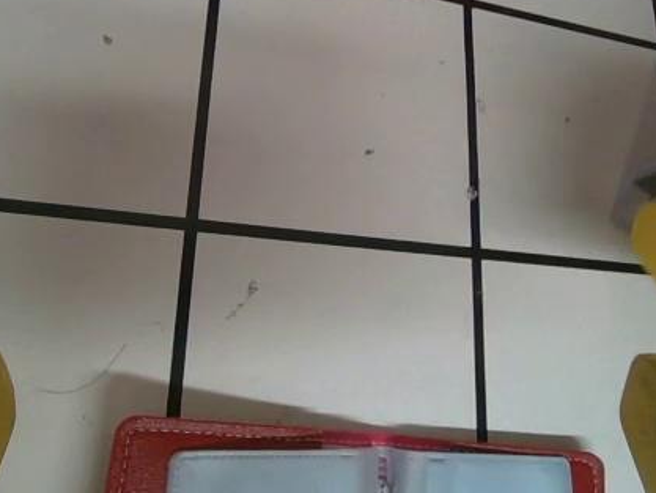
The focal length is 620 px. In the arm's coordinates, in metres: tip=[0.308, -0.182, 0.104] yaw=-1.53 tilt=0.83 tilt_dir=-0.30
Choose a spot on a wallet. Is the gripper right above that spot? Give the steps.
Wallet: pixel (180, 474)
Spot straight below the gripper: (202, 370)
Gap right in the image ~ -0.005 m
Gap up in the image ~ -0.027 m
Image right, in the arm's axes = (cos(yaw), sin(yaw)) = (cos(-1.53), sin(-1.53)) = (0.041, -0.999)
Image up, in the arm's axes = (-sin(yaw), cos(yaw)) = (0.999, 0.041)
Move = gap right * image right + gap up * image up = -0.005 * (0.041, -0.999) + (-0.027) * (0.999, 0.041) = (-0.027, 0.004) m
New position = tip + move = (0.308, -0.182) + (-0.027, 0.004) = (0.281, -0.178) m
Length of the move = sqrt((-0.027)**2 + 0.004**2) = 0.027 m
Lined up (within 0.02 m)? 0.027 >= 0.02, so no
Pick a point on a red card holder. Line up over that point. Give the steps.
Red card holder: pixel (145, 444)
Spot straight below the gripper: (202, 370)
Gap right in the image ~ -0.015 m
Gap up in the image ~ -0.019 m
Image right, in the arm's axes = (cos(yaw), sin(yaw)) = (cos(-1.53), sin(-1.53)) = (0.041, -0.999)
Image up, in the arm's axes = (-sin(yaw), cos(yaw)) = (0.999, 0.041)
Move = gap right * image right + gap up * image up = -0.015 * (0.041, -0.999) + (-0.019) * (0.999, 0.041) = (-0.020, 0.014) m
New position = tip + move = (0.308, -0.182) + (-0.020, 0.014) = (0.288, -0.168) m
Length of the move = sqrt((-0.020)**2 + 0.014**2) = 0.024 m
Already lined up (within 0.02 m)? 0.024 >= 0.02, so no
